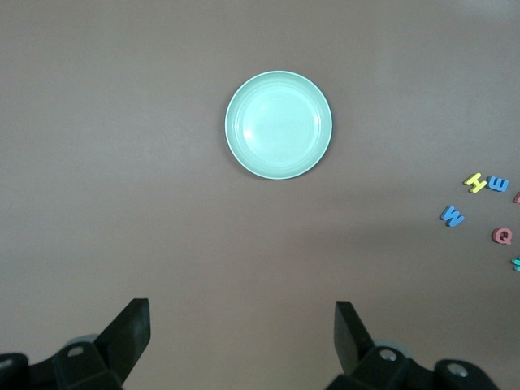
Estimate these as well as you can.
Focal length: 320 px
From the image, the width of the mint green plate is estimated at 20 cm.
